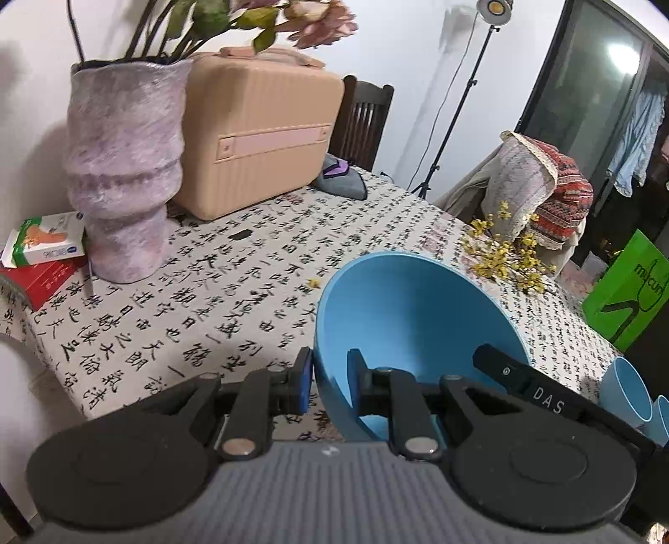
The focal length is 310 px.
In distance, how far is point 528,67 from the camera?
4.279 ft

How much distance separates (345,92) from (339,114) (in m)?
0.078

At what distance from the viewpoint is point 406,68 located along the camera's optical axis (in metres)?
1.187

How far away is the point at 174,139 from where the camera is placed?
0.265 meters

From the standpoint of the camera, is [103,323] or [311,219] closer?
[103,323]

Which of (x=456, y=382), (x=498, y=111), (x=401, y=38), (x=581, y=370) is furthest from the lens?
(x=498, y=111)

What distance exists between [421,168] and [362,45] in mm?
1136

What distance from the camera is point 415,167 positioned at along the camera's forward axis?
184.4 centimetres

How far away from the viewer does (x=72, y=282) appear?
0.291 meters

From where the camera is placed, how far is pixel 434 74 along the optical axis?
153.7 centimetres

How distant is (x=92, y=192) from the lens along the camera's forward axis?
0.224 metres

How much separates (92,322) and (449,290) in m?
0.355

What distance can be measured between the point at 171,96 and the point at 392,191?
63.3 cm

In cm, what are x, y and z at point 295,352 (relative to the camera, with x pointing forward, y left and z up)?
(33.0, 3.9, -8.0)

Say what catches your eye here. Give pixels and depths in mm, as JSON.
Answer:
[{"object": "big blue bowl", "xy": [412, 331], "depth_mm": 230}]

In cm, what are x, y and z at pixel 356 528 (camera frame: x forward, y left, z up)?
(3.8, -0.4, -4.0)

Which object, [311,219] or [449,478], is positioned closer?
[449,478]

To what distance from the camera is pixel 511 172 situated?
3.362ft
